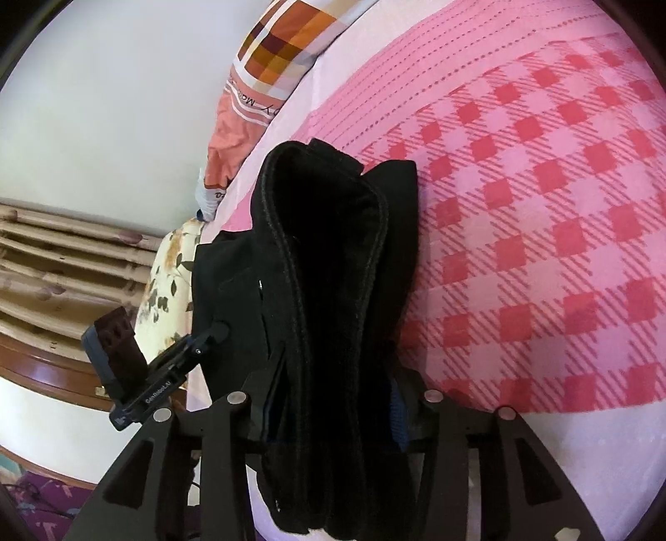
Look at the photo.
lens-to-spot at (489, 385) distance: 8 centimeters
z offset the spot at (319, 90) from the spot at (293, 316): 16 centimeters
the spot at (222, 218) range from camera: 55 centimeters
farther one between the spot at (399, 233) and the spot at (275, 238): the spot at (399, 233)
measured distance the spot at (275, 238) to the spot at (489, 385): 10 centimeters
viewer distance to the spot at (450, 340): 9 centimeters
distance the spot at (319, 90) to the spot at (293, 316): 29 centimeters
